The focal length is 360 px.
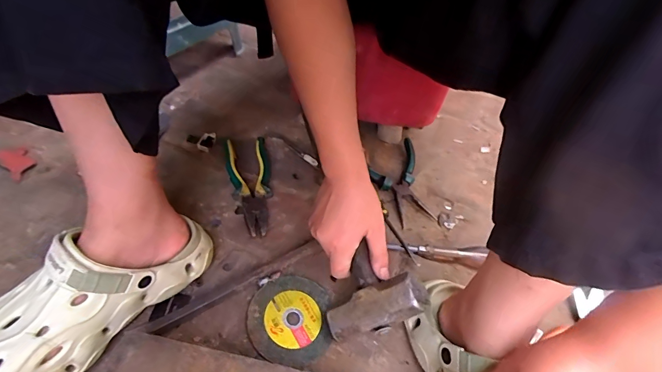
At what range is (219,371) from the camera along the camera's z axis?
12.95 inches

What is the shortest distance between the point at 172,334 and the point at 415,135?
52.8 cm

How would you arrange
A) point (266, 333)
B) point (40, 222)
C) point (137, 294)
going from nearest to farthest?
point (137, 294), point (266, 333), point (40, 222)

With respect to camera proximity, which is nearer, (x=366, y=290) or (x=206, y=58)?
(x=366, y=290)

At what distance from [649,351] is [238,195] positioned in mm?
455

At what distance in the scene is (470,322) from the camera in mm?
348

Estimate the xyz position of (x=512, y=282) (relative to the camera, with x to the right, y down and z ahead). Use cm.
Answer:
(14.9, 7.9, 30.4)

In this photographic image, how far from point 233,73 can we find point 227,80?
0.095 feet

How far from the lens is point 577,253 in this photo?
0.720 ft

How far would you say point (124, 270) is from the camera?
0.347 meters

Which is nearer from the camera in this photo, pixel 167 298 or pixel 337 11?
pixel 337 11

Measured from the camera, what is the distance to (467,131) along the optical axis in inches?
28.95

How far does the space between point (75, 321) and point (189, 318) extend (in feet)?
0.374

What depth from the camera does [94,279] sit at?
32.6 cm

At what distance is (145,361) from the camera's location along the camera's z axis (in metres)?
0.326

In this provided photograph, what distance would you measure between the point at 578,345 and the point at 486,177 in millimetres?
407

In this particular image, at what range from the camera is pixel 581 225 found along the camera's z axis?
0.212 meters

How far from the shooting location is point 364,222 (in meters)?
0.408

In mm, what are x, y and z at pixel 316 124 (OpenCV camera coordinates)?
(-15, -66, 387)

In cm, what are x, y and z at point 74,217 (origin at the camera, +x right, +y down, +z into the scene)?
(-35.6, 4.4, 48.8)

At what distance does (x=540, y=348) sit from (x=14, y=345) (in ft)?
1.431

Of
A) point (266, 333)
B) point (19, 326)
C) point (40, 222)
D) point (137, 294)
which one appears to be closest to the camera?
point (19, 326)

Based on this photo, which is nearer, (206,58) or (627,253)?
(627,253)
